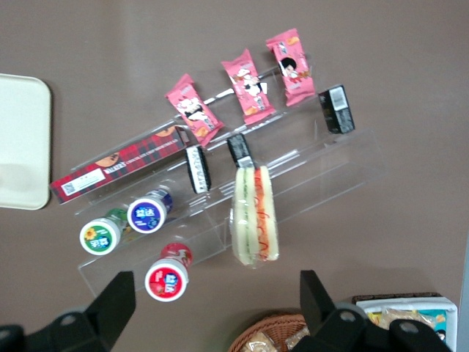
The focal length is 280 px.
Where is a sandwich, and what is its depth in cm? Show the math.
Location: (255, 215)
Edges: (231, 212), (274, 208)
Size in the image = √((274 − 231)² + (212 − 208)²) = 43 px
True size ≈ 5.9 cm
Depth = focal length × true size / size in the image = 280 × 5.9 / 43 = 38.4 cm
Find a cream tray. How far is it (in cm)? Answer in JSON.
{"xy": [21, 146], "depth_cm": 56.6}
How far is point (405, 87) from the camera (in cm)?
57.2
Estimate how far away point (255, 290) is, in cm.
62.4
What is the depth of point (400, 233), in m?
0.615
